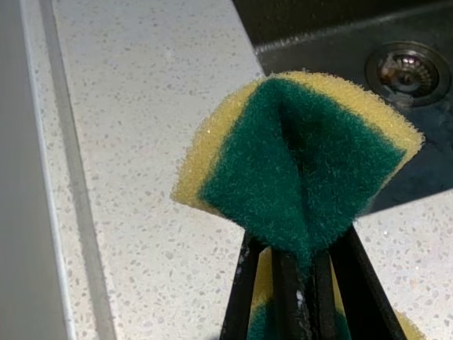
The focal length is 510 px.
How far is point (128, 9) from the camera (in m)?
0.458
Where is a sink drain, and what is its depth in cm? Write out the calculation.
Location: (405, 67)
Edge pixels: (366, 74), (449, 74)
Apparent size = 449 - 366 = 83 px
Physical size ≈ 11.6 cm
Depth = focal length · physical size / apparent size = 510 · 11.6 / 83 = 71.3 cm
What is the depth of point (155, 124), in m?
0.394
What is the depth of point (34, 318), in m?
0.232
